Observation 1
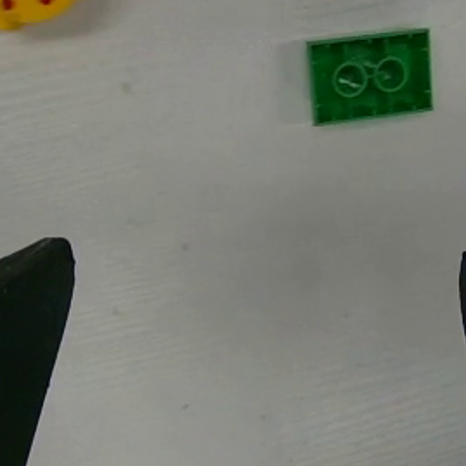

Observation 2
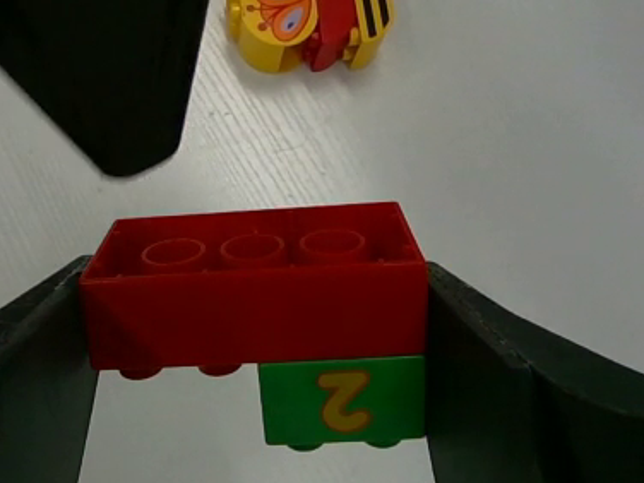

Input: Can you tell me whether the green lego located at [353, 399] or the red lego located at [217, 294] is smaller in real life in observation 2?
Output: green lego
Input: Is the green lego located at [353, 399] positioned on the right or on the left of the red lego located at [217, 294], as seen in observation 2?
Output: right
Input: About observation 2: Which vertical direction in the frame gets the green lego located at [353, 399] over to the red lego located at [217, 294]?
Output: up
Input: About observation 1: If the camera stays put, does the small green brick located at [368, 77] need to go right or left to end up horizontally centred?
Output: left
